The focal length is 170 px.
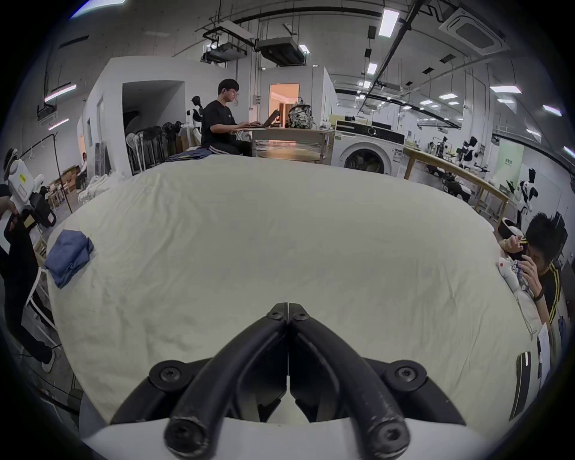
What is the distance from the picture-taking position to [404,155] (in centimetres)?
114.4

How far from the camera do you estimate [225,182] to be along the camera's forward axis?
0.581m

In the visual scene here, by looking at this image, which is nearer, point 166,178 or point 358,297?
point 358,297

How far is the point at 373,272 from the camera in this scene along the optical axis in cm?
26.6

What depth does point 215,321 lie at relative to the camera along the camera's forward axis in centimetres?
19.1

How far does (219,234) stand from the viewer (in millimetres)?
338

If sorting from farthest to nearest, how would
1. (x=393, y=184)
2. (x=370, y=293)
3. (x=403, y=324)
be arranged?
(x=393, y=184) → (x=370, y=293) → (x=403, y=324)

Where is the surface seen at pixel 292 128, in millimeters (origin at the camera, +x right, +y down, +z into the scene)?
(48, -983, 1461)

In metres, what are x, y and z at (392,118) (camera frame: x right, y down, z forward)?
(4.620, -4.909, 5.502)

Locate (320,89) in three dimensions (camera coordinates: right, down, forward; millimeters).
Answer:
(1136, -4859, 4524)

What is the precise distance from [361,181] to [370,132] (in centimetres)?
77.7

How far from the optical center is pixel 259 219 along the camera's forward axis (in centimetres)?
38.8

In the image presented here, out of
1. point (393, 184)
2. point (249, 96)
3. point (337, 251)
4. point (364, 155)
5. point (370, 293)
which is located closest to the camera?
point (370, 293)

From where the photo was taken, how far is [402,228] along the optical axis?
38.6 centimetres

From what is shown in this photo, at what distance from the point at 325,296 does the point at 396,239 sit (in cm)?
24.3

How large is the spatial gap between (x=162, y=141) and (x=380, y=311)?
17.791ft

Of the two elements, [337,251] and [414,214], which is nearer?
[337,251]

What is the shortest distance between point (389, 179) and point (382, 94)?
318.04 inches

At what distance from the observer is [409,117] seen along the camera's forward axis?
16.834ft

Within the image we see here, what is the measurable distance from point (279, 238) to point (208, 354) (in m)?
0.237

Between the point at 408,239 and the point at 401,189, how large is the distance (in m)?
0.435

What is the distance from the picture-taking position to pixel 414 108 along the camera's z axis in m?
4.796

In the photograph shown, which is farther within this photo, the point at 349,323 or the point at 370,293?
the point at 370,293
